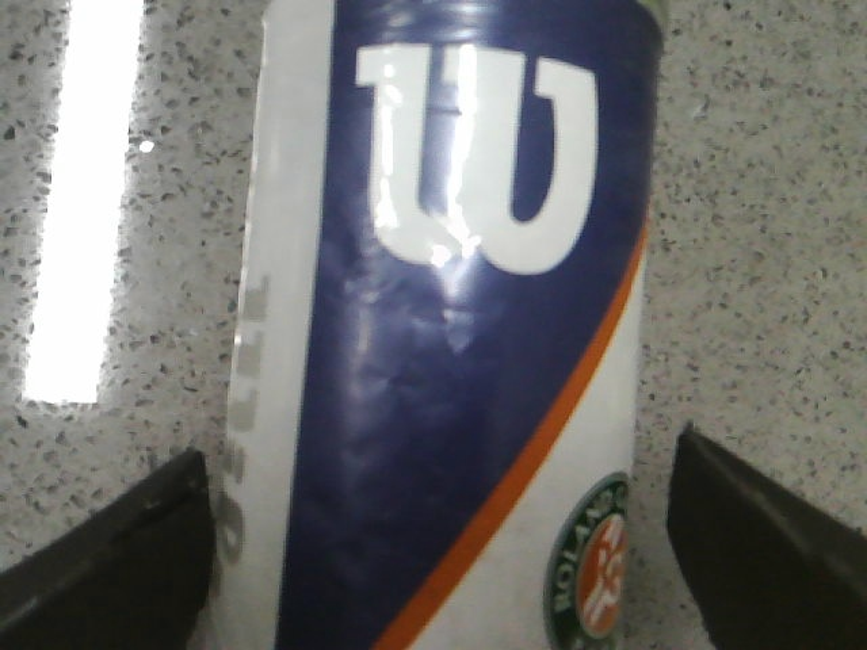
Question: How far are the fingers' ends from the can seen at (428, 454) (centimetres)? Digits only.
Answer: 4.0

